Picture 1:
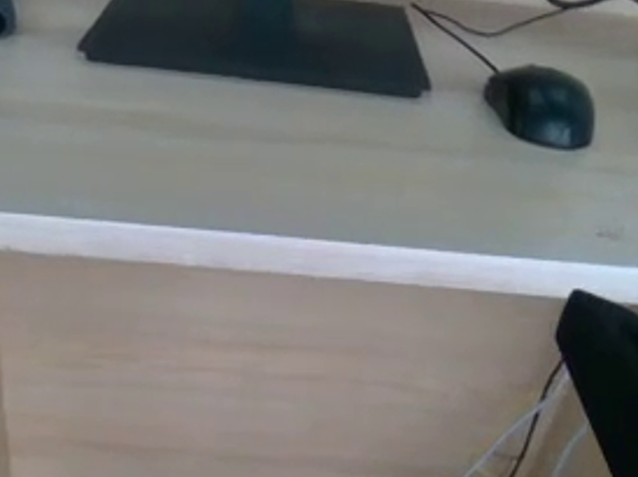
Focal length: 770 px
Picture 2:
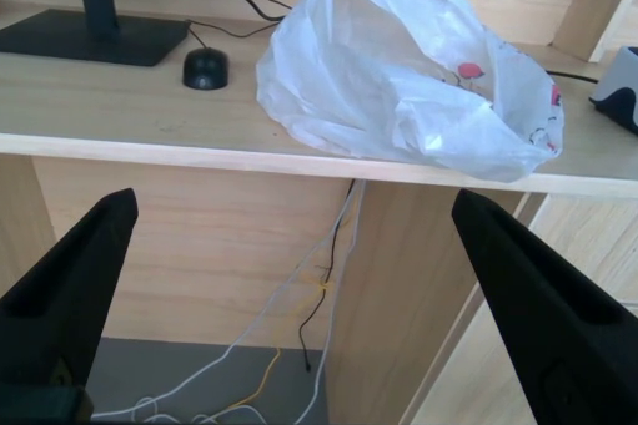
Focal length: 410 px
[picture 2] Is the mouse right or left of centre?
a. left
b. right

a.

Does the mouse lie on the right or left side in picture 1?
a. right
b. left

a.

